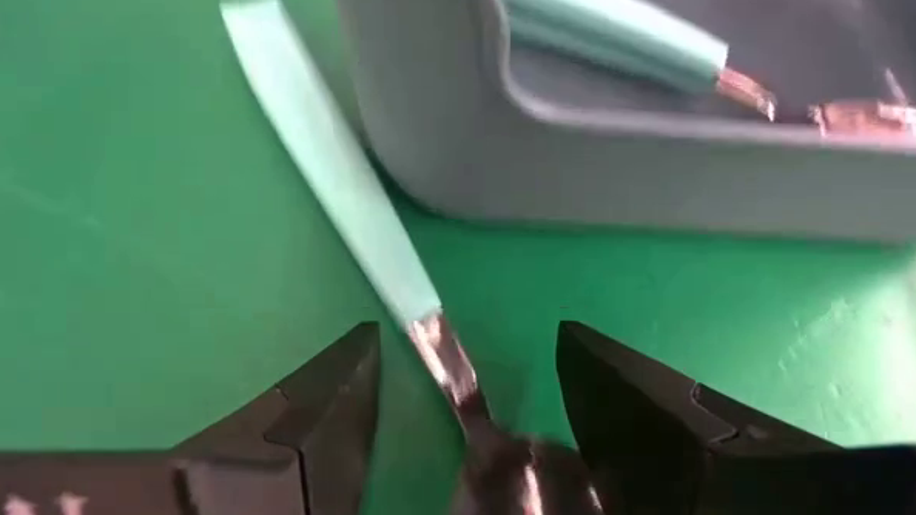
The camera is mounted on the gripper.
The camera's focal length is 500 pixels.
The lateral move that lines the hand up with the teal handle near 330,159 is 4 centimeters to the left.
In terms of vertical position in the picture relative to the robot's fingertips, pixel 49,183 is further up.
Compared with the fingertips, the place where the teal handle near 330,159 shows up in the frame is higher.
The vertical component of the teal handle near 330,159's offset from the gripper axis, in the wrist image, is 4 centimeters up.
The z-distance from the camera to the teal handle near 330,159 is 12 centimeters.
